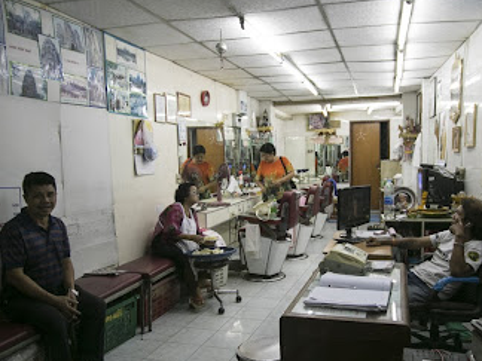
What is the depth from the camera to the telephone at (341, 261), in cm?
241.6
